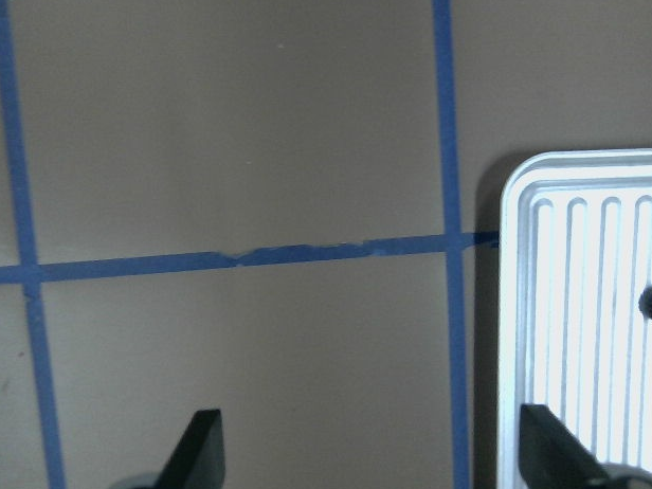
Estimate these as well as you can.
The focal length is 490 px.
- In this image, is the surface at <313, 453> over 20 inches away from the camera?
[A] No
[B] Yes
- A
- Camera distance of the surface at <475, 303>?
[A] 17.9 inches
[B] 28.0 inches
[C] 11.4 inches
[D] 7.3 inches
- C
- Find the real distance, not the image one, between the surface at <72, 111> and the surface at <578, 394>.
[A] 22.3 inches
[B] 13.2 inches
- B
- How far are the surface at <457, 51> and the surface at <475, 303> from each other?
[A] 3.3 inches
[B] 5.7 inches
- B
